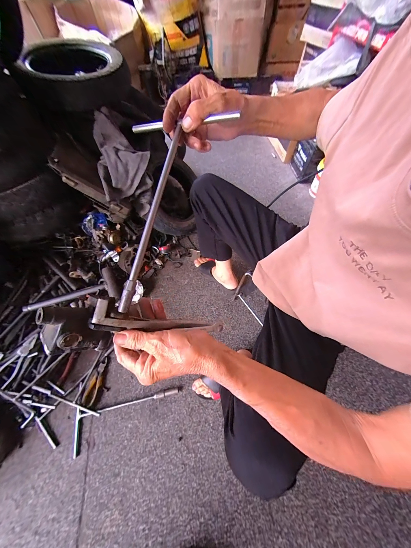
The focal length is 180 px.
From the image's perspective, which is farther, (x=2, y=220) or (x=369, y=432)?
(x=2, y=220)

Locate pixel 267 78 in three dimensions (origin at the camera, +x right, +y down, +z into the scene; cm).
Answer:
(59.9, -189.1, 174.9)

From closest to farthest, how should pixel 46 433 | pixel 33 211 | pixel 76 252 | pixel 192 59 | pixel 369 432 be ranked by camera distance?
pixel 369 432 < pixel 46 433 < pixel 33 211 < pixel 76 252 < pixel 192 59

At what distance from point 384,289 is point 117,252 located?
82.3 cm

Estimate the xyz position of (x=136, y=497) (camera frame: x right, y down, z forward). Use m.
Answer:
(-0.192, 0.618, 0.500)

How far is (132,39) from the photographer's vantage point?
1.446 metres

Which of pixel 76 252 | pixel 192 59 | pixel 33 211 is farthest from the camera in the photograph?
pixel 192 59

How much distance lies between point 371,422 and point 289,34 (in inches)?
107.20

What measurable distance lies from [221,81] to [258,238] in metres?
2.060

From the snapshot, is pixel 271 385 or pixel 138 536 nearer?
pixel 271 385

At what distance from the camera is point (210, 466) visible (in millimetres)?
527

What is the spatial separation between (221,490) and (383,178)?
782 millimetres

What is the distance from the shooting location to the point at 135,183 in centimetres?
64.8

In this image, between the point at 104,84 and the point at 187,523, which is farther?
the point at 104,84

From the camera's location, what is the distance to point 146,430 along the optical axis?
1.870 feet

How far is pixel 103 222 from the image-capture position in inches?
30.39

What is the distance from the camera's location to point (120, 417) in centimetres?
58.6

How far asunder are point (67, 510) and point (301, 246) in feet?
2.994

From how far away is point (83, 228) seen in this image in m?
0.758

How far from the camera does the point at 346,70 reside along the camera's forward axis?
103.6cm

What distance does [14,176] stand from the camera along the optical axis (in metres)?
0.572

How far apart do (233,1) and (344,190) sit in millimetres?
2159

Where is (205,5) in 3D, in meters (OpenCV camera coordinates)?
(-0.003, -2.131, 1.437)
